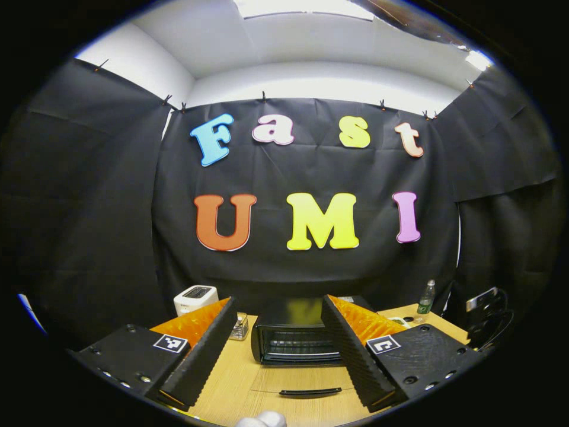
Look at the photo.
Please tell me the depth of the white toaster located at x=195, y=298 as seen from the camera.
52.3 cm
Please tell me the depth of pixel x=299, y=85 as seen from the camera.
101.8 cm
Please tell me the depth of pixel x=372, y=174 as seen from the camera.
83.2 cm
